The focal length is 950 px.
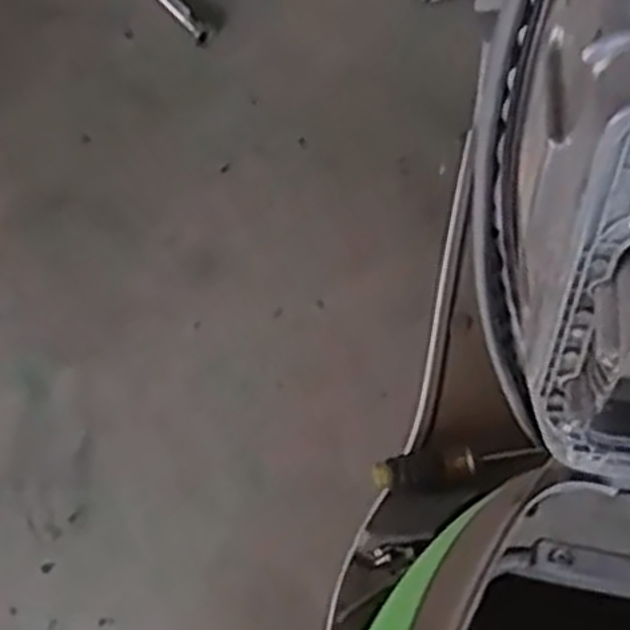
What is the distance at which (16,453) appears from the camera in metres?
1.44

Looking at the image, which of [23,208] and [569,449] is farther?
[23,208]

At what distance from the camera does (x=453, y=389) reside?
1009 millimetres

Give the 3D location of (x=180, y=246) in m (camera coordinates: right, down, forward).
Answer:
(-0.218, -0.115, 1.589)

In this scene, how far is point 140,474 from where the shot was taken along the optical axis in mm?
1427

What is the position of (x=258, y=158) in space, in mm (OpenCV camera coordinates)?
(-96, -269, 1631)

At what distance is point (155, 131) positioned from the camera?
165.2 cm

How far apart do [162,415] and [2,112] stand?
637 millimetres

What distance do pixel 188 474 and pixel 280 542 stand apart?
0.556 feet

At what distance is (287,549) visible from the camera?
53.66 inches

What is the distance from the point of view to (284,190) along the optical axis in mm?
1602

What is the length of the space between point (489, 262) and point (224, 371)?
864mm

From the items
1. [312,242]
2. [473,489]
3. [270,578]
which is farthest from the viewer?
[312,242]

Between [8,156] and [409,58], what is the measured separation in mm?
702

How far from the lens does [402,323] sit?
1457 mm

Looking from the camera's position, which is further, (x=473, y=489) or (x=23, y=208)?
(x=23, y=208)

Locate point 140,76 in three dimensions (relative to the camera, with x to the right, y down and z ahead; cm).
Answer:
(-30.8, -42.5, 169.6)

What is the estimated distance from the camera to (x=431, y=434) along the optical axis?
1.00 m

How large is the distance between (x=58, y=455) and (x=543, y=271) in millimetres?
1018

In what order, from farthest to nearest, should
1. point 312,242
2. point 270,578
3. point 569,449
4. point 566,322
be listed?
point 312,242 > point 270,578 > point 569,449 > point 566,322

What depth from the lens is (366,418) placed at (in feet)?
4.64

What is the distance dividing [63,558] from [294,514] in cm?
31.7

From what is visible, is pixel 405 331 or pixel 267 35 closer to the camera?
pixel 405 331
